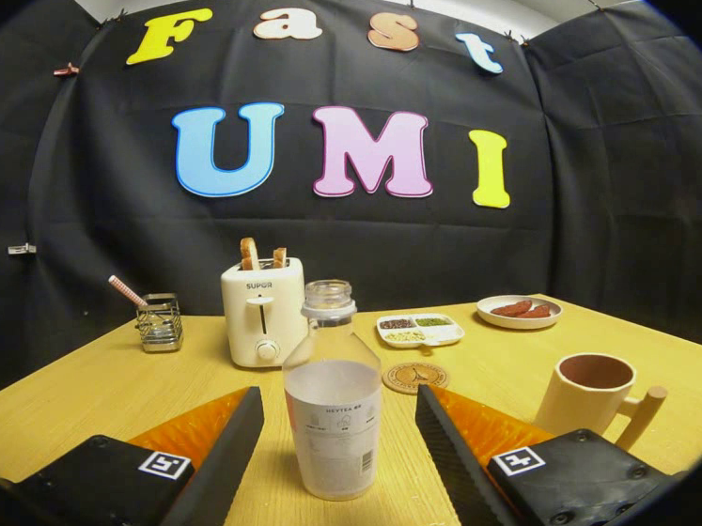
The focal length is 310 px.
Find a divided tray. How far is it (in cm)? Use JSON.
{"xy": [419, 330], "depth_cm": 56.2}
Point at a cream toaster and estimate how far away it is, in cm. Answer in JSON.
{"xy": [262, 313], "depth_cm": 41.2}
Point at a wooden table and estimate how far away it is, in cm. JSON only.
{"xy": [110, 394], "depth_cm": 30.9}
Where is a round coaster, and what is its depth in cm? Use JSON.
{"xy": [415, 377], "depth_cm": 41.3}
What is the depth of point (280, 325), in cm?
42.8
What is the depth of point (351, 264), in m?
0.809
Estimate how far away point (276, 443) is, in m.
0.270
